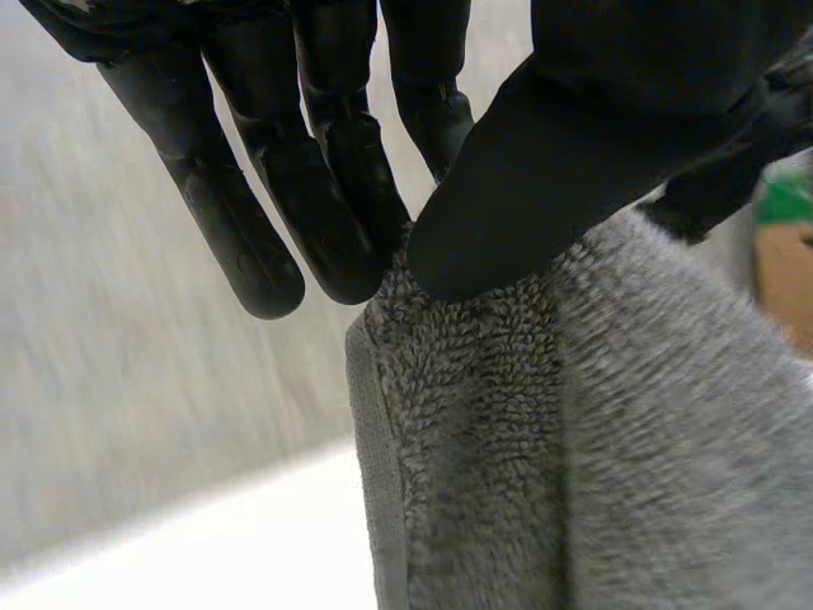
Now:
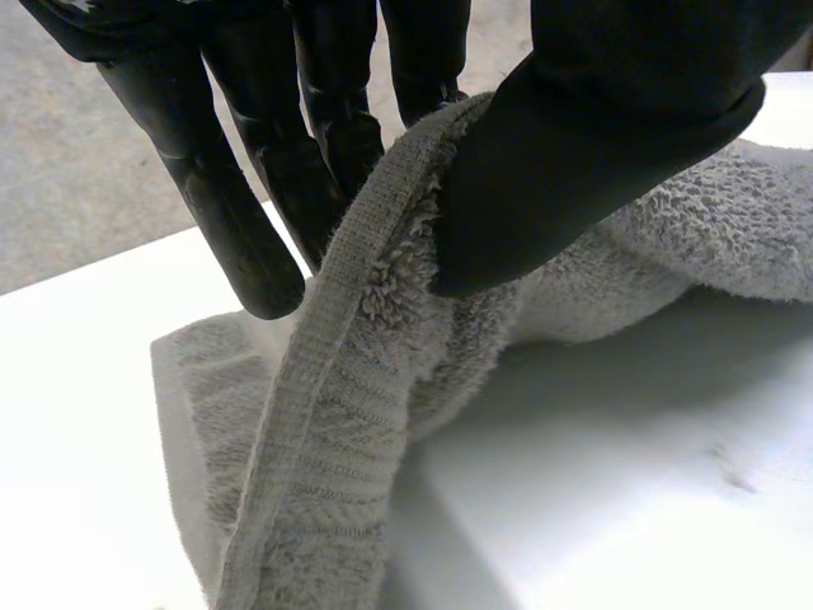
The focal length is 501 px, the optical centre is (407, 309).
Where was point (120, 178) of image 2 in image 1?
[81, 464]
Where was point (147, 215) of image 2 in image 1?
[103, 503]
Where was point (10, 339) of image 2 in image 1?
out of view
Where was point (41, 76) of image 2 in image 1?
[22, 368]
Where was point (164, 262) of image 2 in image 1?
[108, 574]
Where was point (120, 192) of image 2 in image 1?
[77, 479]
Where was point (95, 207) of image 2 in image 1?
[45, 498]
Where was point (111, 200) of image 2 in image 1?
[65, 488]
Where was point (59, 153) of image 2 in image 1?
[19, 441]
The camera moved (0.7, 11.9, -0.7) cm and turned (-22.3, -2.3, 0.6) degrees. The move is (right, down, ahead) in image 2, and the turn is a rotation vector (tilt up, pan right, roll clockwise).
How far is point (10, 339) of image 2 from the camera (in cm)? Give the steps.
Match in image 1: out of view, so can't triangulate
Depth ≈ 50.0 cm
